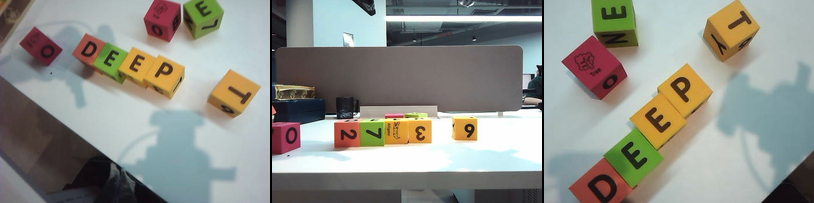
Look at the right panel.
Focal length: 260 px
* **required jaw opening for the magenta block located at (594, 67) (centimetres):** 7
* **the magenta block located at (594, 67) observed depth (centimetres):** 32
